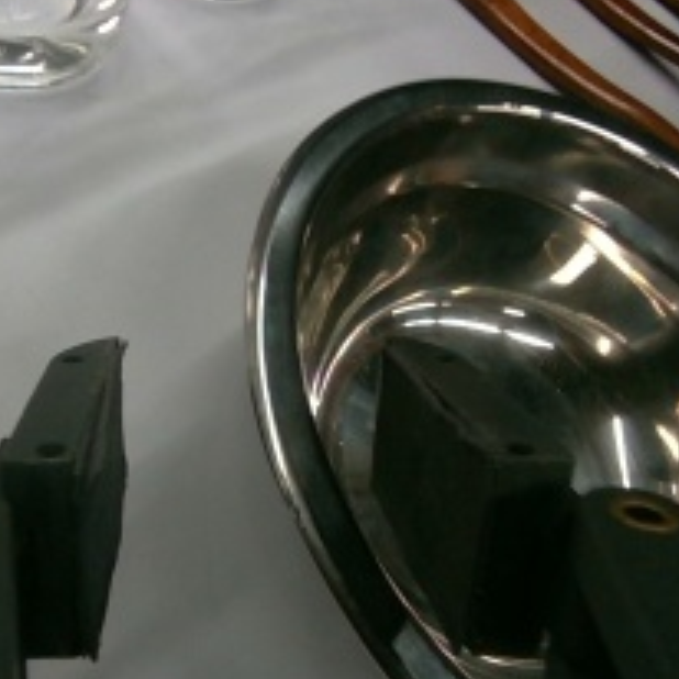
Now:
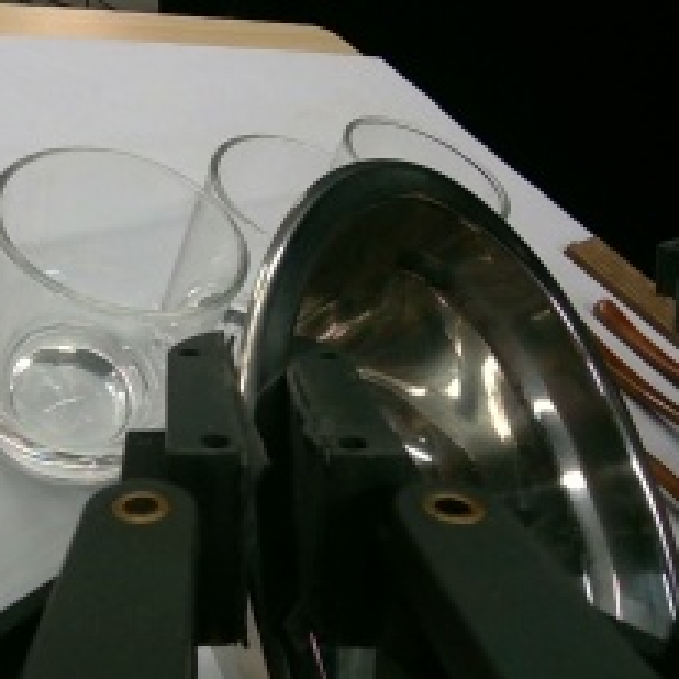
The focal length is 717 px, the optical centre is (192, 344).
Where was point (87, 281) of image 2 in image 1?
out of view
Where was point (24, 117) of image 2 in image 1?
out of view
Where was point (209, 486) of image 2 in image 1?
on the gripper
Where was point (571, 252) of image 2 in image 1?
out of view
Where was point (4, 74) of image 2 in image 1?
out of view
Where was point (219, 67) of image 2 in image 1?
out of view
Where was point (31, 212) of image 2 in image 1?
out of view
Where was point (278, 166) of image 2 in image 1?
out of view
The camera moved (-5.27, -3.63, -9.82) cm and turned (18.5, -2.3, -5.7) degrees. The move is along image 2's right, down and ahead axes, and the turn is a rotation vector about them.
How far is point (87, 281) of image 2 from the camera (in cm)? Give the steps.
In image 1: out of view, so can't triangulate
Depth by eye ≈ 25.3 cm
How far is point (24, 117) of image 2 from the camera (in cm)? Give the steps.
In image 1: out of view, so can't triangulate
Depth by eye ≈ 37.8 cm
